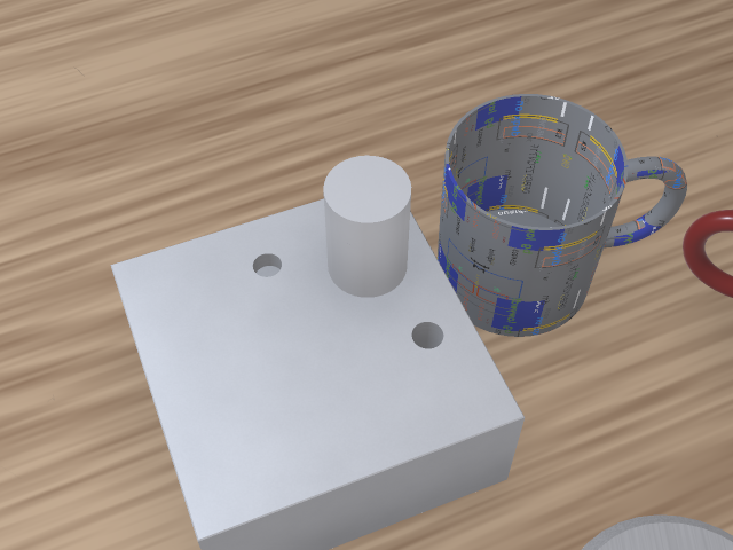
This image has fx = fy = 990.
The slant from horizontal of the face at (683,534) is 0 deg.
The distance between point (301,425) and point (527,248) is 4.7 inches.
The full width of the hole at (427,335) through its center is 0.5 inches.
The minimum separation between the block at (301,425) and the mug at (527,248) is 0.5 inches.
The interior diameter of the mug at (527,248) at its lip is 3.0 inches.
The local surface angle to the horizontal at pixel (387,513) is 90 deg.
